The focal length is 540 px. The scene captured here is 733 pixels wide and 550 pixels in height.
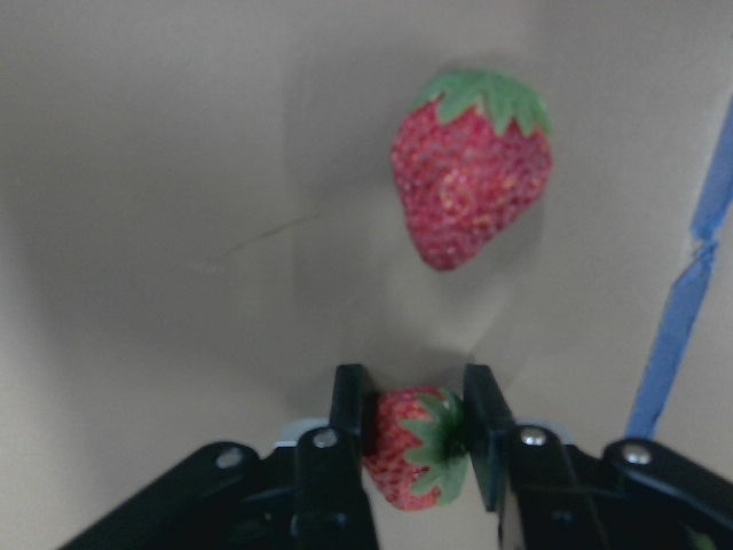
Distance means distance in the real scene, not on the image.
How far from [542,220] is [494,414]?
0.05m

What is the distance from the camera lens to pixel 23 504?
0.18m

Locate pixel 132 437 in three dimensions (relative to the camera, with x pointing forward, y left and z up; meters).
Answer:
(0.164, 0.075, -0.050)

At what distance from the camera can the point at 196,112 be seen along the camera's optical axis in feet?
0.40

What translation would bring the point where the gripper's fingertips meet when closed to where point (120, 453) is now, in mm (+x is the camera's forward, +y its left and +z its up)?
(8, 91, -18)

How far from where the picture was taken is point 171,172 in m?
0.13

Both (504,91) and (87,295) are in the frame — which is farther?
(87,295)

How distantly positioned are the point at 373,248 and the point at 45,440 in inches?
4.70

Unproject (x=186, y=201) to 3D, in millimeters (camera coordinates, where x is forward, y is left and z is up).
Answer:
(130, 46, 17)

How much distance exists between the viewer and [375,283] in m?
0.14

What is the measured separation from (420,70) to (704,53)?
0.06 m

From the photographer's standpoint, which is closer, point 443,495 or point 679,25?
point 679,25

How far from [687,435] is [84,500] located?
0.651 ft

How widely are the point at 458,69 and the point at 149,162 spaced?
74 mm

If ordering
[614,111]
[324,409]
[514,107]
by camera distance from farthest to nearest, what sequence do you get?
[324,409] > [614,111] > [514,107]

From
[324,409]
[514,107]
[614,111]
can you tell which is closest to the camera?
[514,107]

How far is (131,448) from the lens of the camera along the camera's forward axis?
0.17m

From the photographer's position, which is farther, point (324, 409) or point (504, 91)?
point (324, 409)

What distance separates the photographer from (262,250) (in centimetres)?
13.7

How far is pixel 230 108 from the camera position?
0.396ft

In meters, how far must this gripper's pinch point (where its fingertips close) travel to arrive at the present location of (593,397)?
0.06

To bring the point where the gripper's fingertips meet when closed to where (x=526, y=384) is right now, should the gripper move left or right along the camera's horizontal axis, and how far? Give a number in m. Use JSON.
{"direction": "right", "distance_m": 0.033}

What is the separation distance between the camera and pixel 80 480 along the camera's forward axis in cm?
17.2

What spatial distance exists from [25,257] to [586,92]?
14.3 centimetres

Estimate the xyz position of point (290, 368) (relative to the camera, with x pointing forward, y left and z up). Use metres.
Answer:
(0.154, 0.025, -0.027)

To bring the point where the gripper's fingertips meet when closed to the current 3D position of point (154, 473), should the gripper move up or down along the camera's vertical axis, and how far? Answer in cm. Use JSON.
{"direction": "down", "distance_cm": 2.6}

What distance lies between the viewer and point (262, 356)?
0.15 m
